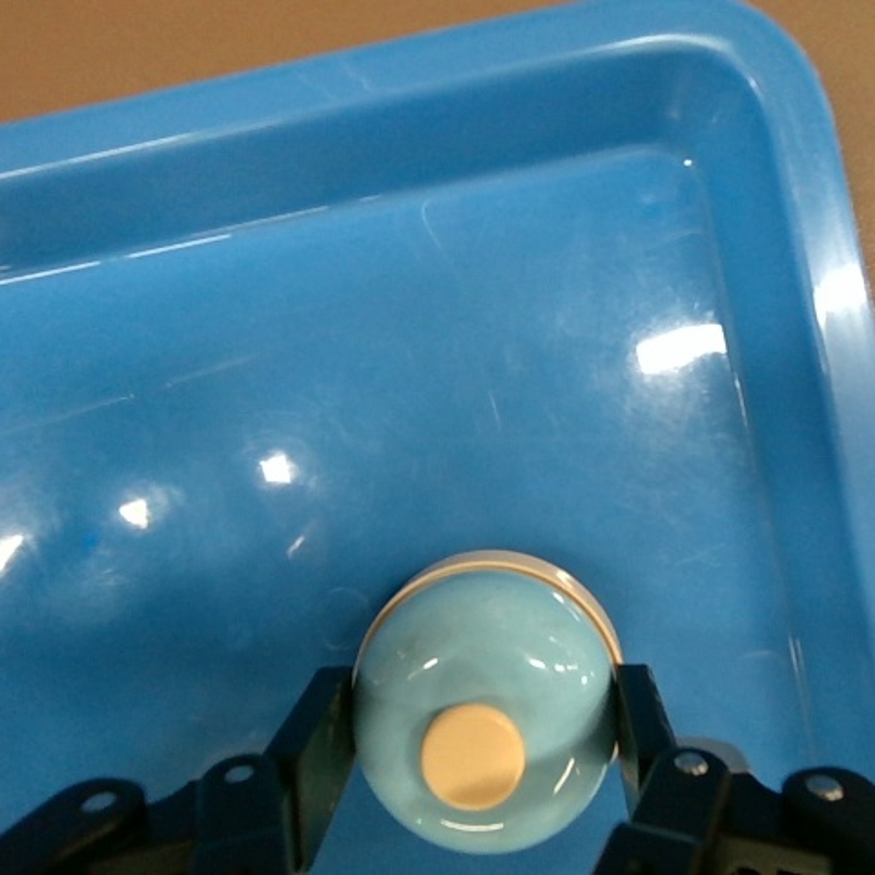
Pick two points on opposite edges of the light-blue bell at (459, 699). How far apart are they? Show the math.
True size ≈ 5.3 cm
Opposite edges: (356, 694), (611, 708)
Size in the image = √((611 − 356)² + (708 − 694)²) = 255 px
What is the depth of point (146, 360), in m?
0.19
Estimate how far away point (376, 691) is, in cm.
14.3
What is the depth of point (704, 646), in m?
0.18
